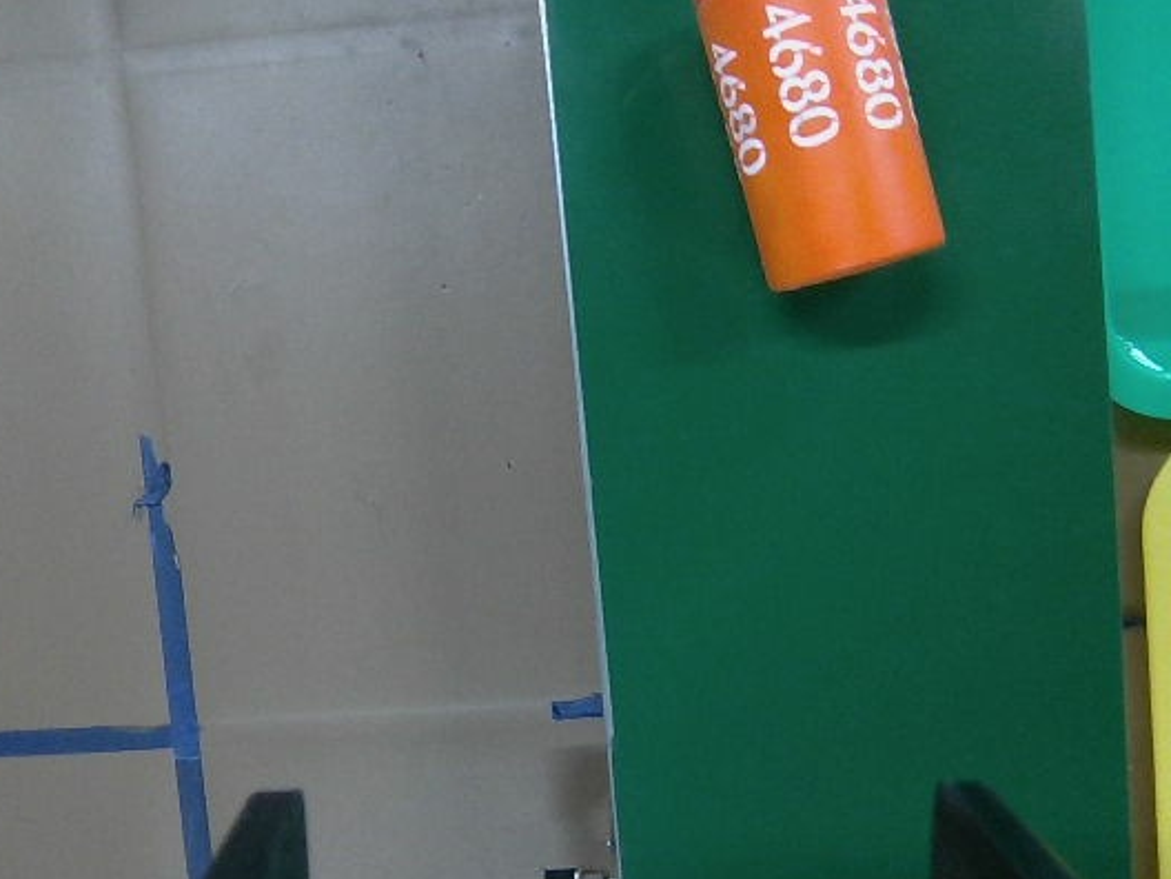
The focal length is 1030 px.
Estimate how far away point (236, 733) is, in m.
0.38
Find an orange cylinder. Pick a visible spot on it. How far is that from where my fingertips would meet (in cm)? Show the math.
Where the fingertips would meet: pixel (617, 818), depth ≈ 16.0 cm
Orange cylinder: pixel (792, 12), depth ≈ 25.2 cm
Forward = object depth − fingertip depth = 25.2 − 16.0 = 9.2 cm
Right of the fingertips ≈ 4.9 cm
Down from the fingertips ≈ -16.3 cm
Total distance = √(forward² + right² + down²) = √(9.2² + 4.9² + (-16.3)²) = 19.3 cm
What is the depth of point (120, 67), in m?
0.37
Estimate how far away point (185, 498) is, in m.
0.38
